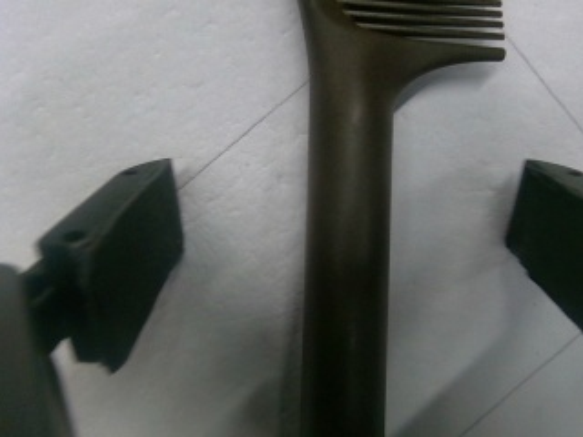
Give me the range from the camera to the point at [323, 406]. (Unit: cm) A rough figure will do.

8 centimeters

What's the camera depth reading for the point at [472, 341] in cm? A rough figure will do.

10 centimeters

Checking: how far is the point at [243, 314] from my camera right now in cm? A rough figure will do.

10 centimeters

